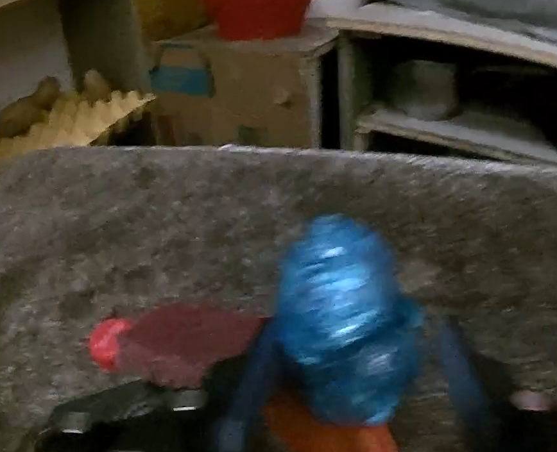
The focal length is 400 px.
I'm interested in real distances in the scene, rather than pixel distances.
- range the spot at pixel (312,260) to the spot at pixel (70,93): 864 millimeters
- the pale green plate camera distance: can't see any pale green plate
